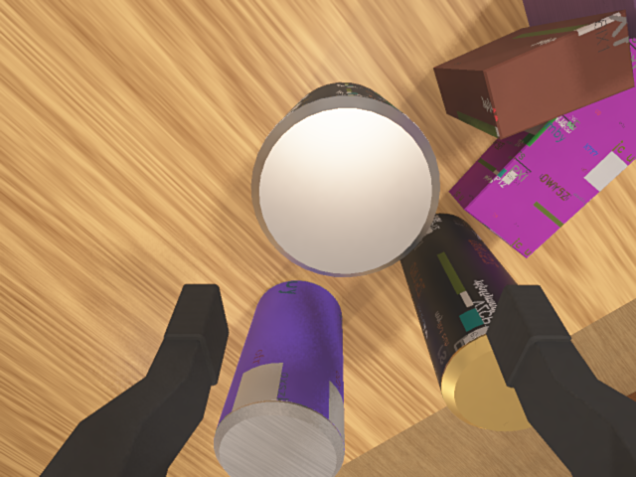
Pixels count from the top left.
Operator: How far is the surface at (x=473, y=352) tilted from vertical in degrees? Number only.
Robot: 46
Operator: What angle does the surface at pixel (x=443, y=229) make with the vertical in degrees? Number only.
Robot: 0
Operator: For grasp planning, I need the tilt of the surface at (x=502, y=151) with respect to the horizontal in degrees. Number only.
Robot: 90
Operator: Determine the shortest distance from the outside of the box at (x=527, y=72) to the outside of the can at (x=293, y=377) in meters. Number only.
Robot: 0.143
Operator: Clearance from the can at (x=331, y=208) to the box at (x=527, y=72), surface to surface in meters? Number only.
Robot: 0.028
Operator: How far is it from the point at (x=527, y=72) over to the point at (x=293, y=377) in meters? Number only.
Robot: 0.170
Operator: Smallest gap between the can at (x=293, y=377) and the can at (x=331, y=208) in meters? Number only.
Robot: 0.064
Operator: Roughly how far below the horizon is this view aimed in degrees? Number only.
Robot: 66
